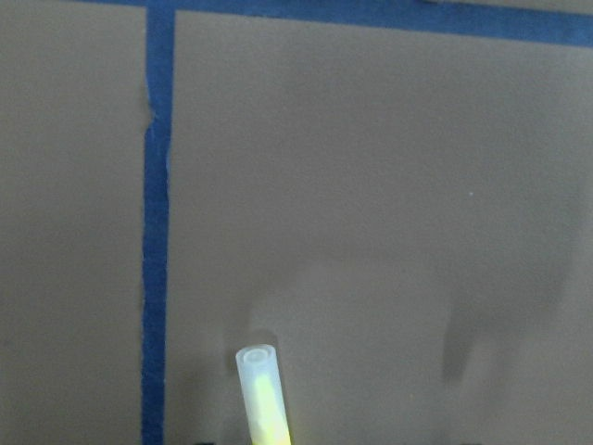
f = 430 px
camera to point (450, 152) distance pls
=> 155 mm
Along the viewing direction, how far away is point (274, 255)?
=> 166 mm
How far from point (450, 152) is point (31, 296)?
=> 174 mm
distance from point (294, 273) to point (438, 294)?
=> 57 mm
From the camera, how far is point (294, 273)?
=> 167 mm
